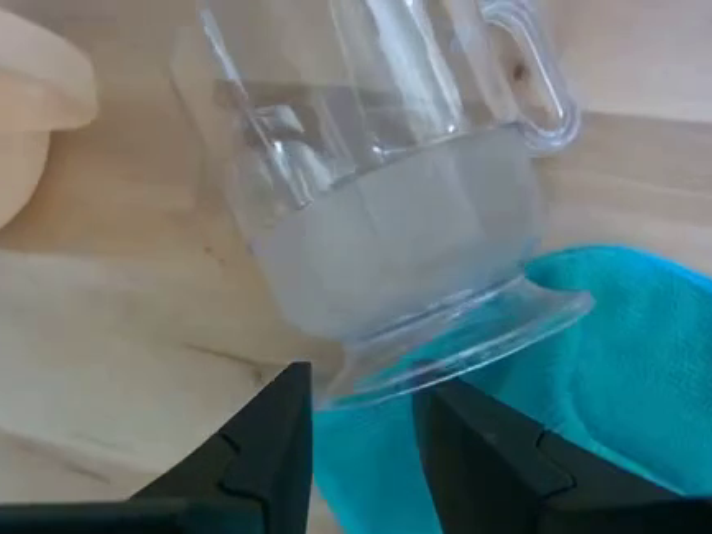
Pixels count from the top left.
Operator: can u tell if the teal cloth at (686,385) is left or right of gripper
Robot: right
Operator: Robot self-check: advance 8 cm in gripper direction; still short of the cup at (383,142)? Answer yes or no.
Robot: no
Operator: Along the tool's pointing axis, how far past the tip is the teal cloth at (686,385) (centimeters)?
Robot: 3.0 cm
